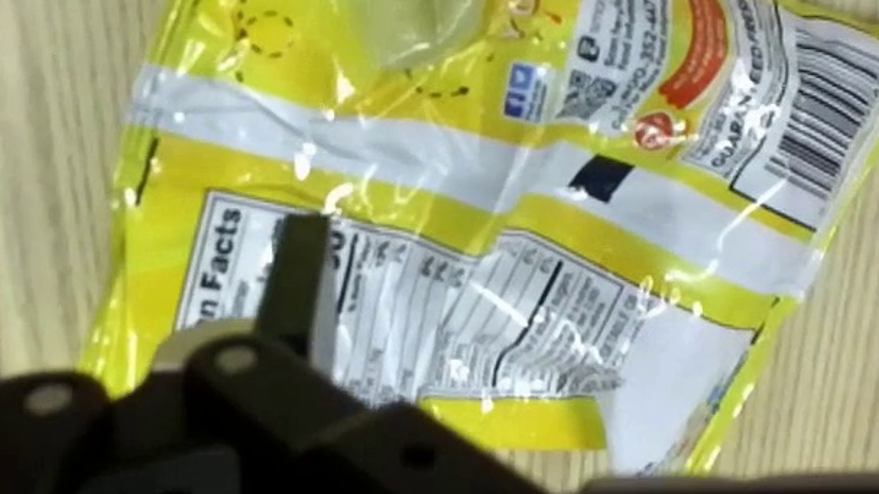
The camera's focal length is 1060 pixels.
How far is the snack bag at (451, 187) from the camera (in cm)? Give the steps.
Physical size ≈ 13.9 cm
Edges: (144, 65), (782, 319)
Size in pixels = √((782 - 144)² + (319 - 65)²) = 687 px
Distance from the camera = focal length · physical size / size in pixels = 1060 · 13.9 / 687 = 21.4 cm
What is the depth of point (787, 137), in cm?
20.6
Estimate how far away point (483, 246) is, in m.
0.202
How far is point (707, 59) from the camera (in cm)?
20.2
